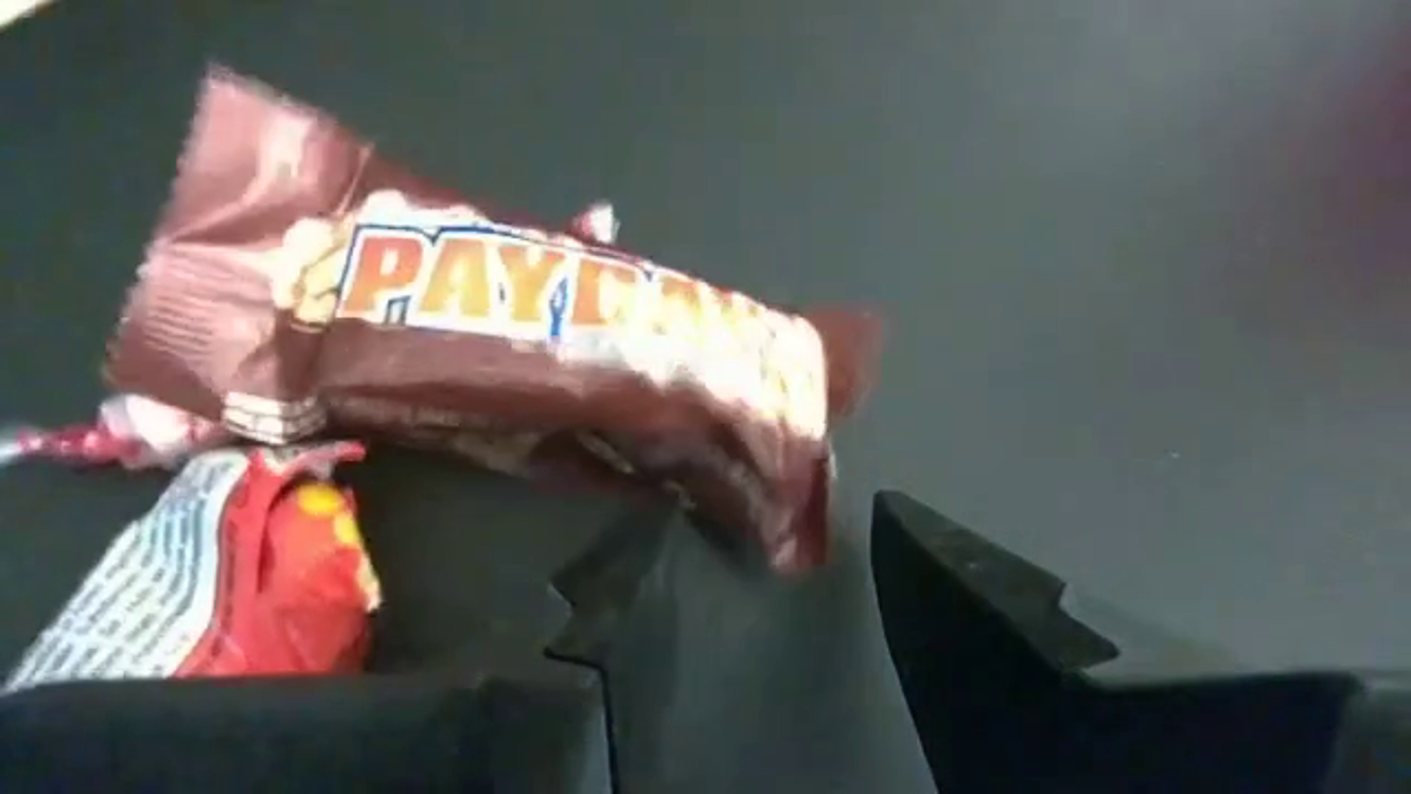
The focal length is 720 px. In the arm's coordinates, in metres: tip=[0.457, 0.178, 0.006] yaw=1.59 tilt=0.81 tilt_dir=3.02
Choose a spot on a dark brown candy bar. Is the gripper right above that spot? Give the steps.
Dark brown candy bar: pixel (360, 309)
Where the gripper would land: (779, 524)
Gap right in the image ≈ -0.058 m
Gap up in the image ≈ 0.018 m
Image right, in the arm's axes = (cos(yaw), sin(yaw)) = (cos(1.59), sin(1.59)) = (-0.019, 1.000)
Image up, in the arm's axes = (-sin(yaw), cos(yaw)) = (-1.000, -0.019)
Move = gap right * image right + gap up * image up = -0.058 * (-0.019, 1.000) + 0.018 * (-1.000, -0.019) = (-0.017, -0.058) m
Goal = tip + move = (0.457, 0.178) + (-0.017, -0.058) = (0.440, 0.120) m
Distance to move = sqrt((-0.017)^2 + (-0.058)^2) = 0.060 m
Lined up (within 0.02 m)? 0.060 >= 0.02, so no
